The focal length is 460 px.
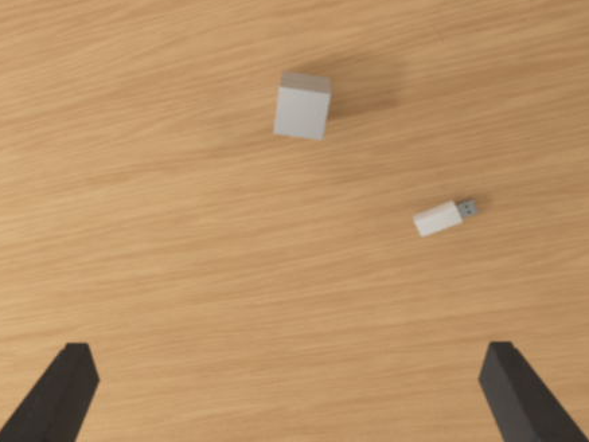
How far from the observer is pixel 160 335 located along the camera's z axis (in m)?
0.429

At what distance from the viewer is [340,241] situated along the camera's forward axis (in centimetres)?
35.8

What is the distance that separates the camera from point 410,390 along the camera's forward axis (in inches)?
17.97

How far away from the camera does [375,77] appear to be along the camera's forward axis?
283mm

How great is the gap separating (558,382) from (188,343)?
0.340 meters

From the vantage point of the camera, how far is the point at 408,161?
0.316m

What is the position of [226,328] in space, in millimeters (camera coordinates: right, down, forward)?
(-61, 96, 420)

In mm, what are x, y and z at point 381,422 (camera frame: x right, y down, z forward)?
(88, 203, 488)

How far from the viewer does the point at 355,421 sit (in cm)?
48.9

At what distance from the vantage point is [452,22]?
0.262 metres

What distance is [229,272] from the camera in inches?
15.00

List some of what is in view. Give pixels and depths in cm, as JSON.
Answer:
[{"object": "plug", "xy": [444, 215], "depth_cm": 32.8}, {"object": "block", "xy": [303, 105], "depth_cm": 26.4}]
